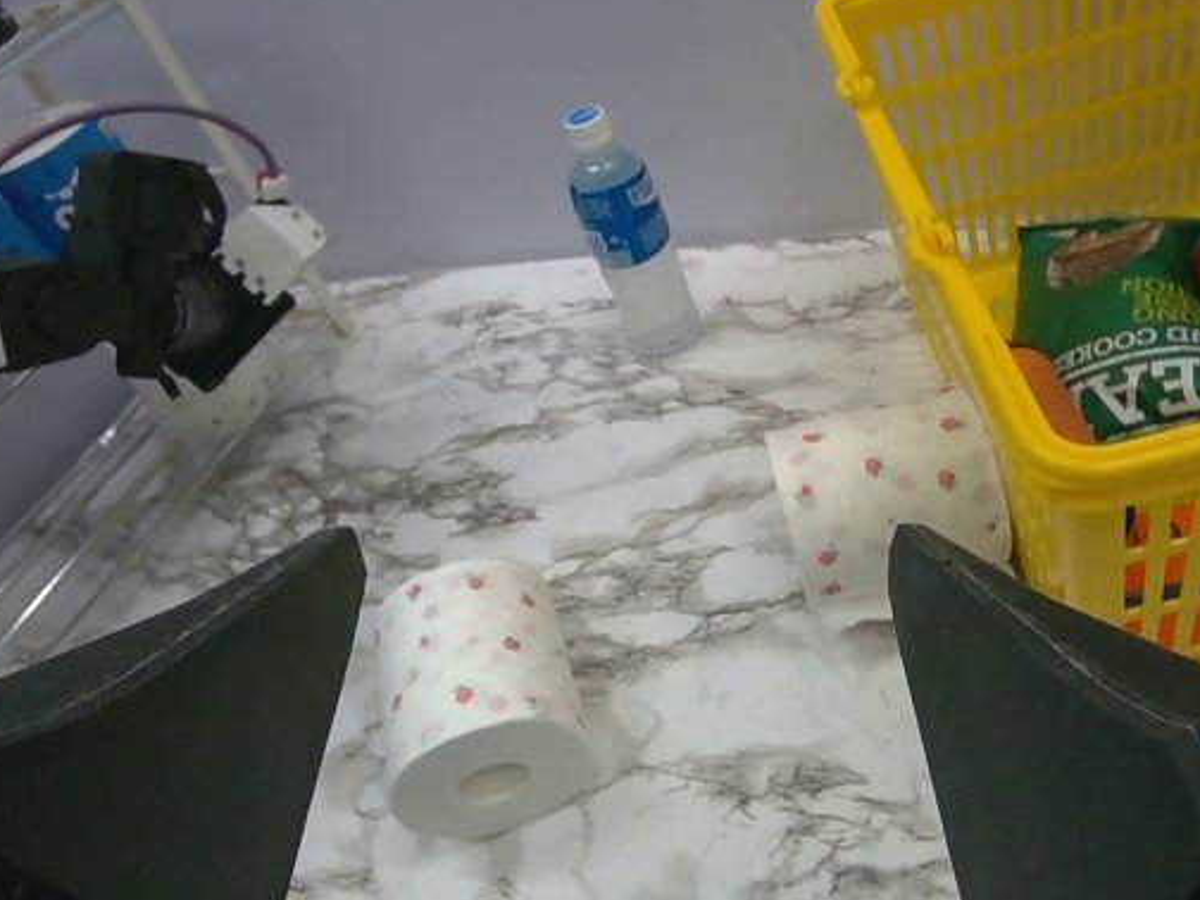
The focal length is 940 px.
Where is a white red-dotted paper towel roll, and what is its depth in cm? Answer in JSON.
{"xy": [489, 755], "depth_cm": 47.7}
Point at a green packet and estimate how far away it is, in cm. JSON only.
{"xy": [1113, 310], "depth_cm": 56.5}
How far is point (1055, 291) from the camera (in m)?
0.619
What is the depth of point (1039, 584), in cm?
46.7
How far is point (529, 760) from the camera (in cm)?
48.9
